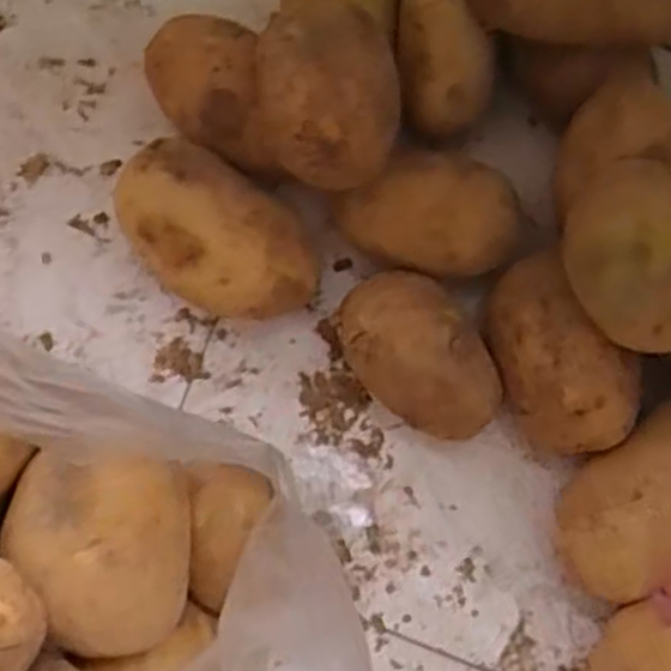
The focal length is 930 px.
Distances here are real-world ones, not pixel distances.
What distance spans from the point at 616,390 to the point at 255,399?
0.685 ft

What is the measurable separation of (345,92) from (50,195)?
8.63 inches

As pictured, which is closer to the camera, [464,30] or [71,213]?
[464,30]

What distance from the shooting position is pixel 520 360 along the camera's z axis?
0.524m

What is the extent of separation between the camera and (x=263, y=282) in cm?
52.2

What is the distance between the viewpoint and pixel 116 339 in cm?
57.4

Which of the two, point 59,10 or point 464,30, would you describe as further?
point 59,10

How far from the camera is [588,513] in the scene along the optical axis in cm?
51.7

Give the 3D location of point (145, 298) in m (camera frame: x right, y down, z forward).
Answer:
(-0.119, -0.023, 0.574)

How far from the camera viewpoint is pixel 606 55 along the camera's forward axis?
1.794 feet

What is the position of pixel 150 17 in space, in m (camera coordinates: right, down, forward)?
(-0.125, -0.214, 0.613)

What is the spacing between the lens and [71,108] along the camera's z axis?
0.594 m

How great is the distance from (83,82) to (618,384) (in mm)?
382

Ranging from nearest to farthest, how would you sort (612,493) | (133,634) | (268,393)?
1. (133,634)
2. (612,493)
3. (268,393)

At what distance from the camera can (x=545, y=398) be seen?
51.9cm

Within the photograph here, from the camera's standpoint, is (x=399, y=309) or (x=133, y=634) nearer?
(x=133, y=634)

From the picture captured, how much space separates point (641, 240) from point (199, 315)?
263 millimetres

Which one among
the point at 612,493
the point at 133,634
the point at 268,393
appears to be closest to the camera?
the point at 133,634

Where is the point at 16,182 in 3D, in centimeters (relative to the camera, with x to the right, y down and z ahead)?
(-20.5, -9.8, 58.4)

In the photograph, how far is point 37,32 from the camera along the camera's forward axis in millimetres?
602

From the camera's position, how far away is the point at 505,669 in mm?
542

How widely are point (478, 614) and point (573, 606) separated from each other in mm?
55

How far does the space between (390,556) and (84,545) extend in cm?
19.9
